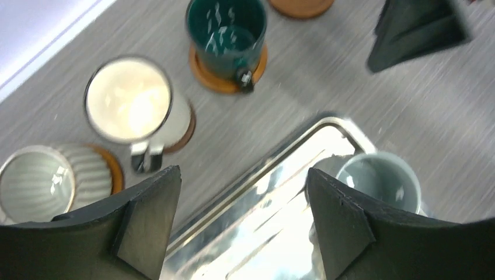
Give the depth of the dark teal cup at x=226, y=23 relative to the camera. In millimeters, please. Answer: Approximately 330 mm
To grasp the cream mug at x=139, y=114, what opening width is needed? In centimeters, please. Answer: Approximately 8.2 cm
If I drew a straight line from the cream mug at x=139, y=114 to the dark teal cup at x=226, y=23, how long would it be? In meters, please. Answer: Approximately 0.170 m
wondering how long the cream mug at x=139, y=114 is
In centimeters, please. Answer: Approximately 13.3 cm
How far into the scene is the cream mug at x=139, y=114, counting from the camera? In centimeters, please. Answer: Approximately 25.2 cm
